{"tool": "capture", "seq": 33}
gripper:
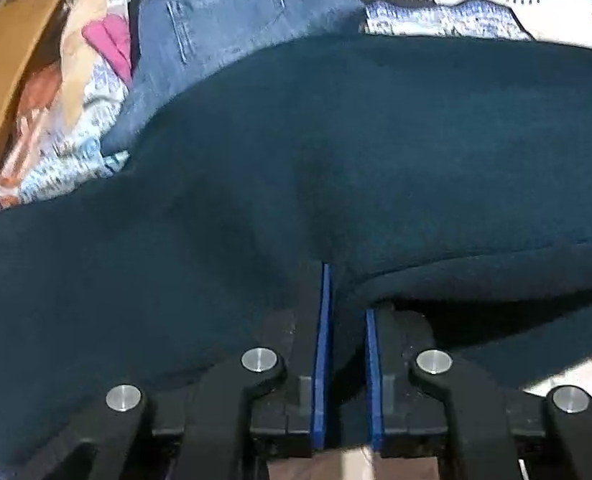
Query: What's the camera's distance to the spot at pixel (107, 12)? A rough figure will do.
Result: About 48 centimetres.
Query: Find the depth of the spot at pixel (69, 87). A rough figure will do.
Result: About 44 centimetres.
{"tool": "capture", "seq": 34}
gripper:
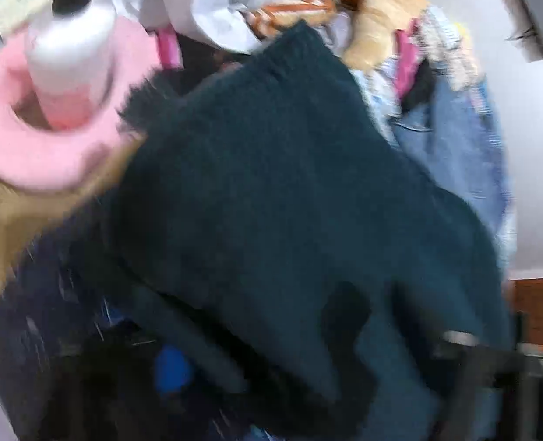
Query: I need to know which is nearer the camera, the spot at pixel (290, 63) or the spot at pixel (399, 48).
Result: The spot at pixel (290, 63).
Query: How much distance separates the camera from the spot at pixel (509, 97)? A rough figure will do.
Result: About 94 centimetres.
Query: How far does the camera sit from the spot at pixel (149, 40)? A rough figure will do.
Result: About 19 centimetres.
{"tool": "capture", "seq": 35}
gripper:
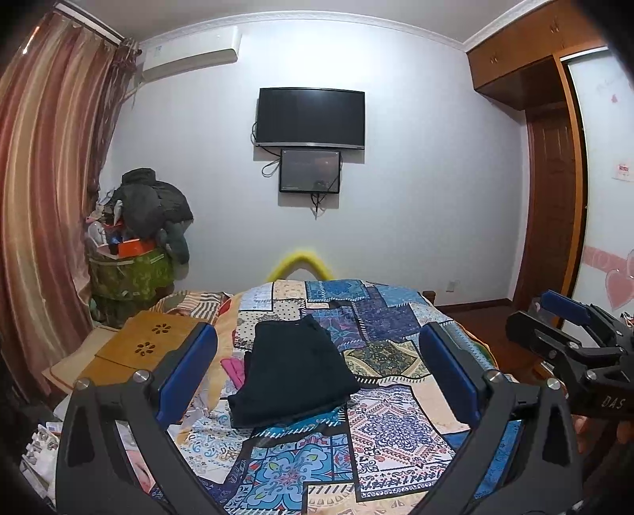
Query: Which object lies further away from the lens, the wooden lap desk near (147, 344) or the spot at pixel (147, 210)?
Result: The spot at pixel (147, 210).
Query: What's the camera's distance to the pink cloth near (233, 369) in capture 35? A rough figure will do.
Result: About 57 centimetres.
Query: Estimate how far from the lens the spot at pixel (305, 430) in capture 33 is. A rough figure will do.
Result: About 7 centimetres.
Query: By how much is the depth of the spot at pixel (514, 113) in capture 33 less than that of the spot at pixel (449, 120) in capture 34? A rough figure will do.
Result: 13 centimetres.
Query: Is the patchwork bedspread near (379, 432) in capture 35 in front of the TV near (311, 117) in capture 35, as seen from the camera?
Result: Yes.
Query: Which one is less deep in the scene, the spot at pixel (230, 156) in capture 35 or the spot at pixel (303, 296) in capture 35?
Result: The spot at pixel (303, 296) in capture 35.
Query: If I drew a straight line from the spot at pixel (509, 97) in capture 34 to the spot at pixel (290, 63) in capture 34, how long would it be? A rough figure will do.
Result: About 166 centimetres.
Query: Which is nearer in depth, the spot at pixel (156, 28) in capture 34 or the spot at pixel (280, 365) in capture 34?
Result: The spot at pixel (280, 365) in capture 34.
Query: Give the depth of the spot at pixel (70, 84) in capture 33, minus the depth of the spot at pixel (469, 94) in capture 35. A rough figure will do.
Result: -103 centimetres.
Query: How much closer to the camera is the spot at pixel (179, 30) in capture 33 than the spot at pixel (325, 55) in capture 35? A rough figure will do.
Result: 97 centimetres.
